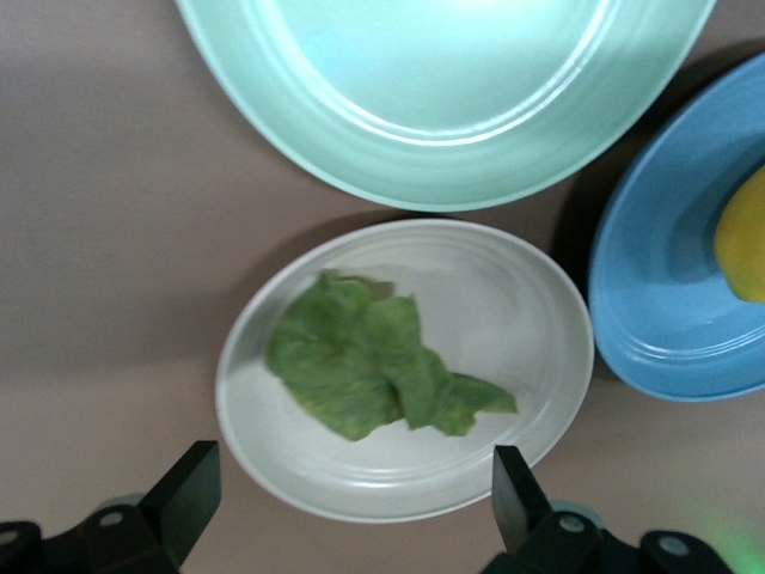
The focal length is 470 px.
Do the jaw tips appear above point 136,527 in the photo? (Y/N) Y
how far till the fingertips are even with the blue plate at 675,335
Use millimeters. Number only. 114
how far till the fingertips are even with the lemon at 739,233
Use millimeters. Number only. 69
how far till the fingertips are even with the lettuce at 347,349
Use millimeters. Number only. 68
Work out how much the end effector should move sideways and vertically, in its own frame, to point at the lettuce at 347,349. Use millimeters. left: 9; up: 28
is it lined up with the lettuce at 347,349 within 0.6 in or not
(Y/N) N
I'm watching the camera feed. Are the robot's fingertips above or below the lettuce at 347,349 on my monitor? below
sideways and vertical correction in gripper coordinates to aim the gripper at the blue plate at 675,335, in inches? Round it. right: 7; up: 1
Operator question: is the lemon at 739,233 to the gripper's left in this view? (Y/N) N
